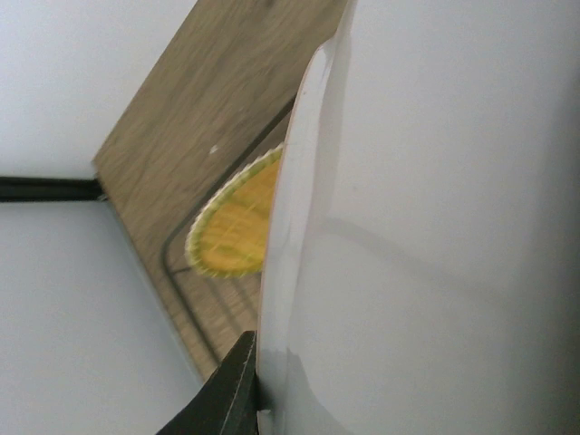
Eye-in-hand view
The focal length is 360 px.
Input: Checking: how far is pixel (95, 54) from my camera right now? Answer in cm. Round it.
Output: The distance between the lens and pixel (95, 54) is 43 centimetres.
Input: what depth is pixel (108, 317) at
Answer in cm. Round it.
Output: Pixel (108, 317) is at a depth of 51 centimetres.
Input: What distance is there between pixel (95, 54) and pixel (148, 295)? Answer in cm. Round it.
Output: The direct distance between pixel (95, 54) and pixel (148, 295) works out to 35 centimetres.
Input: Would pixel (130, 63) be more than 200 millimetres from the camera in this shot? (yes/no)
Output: yes
